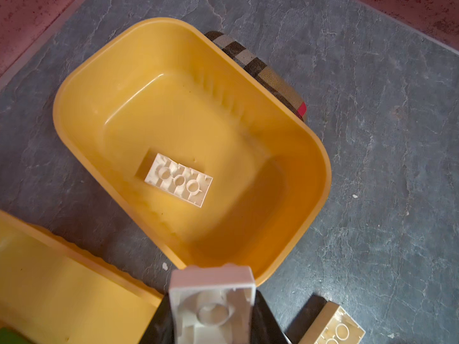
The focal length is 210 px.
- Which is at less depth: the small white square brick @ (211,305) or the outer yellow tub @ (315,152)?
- The small white square brick.
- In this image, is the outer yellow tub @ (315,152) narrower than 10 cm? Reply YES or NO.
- NO.
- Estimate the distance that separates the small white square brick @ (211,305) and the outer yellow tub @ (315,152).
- About 17 cm.
